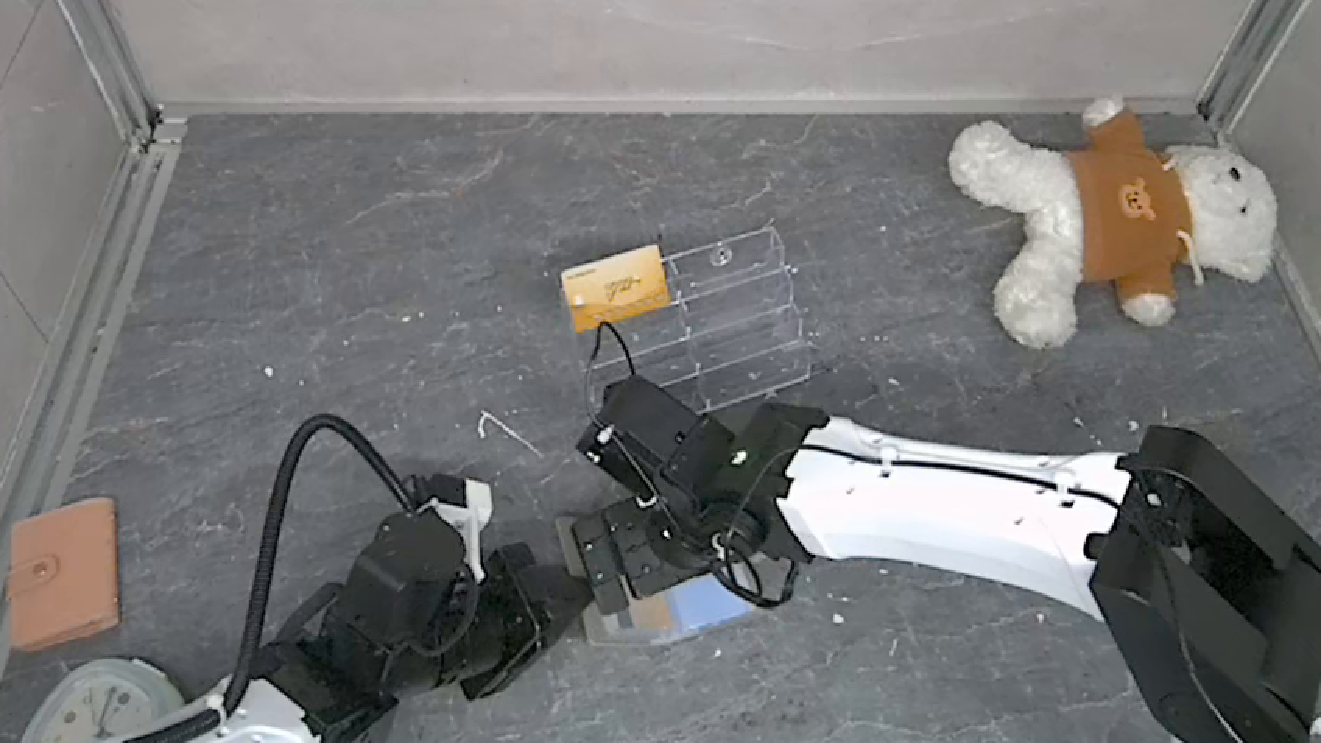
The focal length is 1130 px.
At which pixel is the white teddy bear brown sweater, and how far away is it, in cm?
(1131, 221), 104.5 cm
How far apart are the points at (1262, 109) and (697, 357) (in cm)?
72.2
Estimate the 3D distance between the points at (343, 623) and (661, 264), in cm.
41.4
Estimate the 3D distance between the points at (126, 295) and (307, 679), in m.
0.558
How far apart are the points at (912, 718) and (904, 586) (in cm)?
10.0
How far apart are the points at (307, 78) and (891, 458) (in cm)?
86.6
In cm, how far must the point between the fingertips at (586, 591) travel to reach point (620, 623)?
3.5
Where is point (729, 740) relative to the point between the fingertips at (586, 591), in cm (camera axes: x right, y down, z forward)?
10.6, 10.1, -2.3
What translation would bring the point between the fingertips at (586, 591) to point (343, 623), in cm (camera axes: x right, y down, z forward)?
-13.9, -3.9, -17.4
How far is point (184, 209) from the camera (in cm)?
115.2
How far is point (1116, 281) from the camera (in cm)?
105.6
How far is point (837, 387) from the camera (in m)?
1.020
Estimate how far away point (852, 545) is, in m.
0.606
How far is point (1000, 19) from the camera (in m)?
1.186
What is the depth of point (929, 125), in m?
1.228
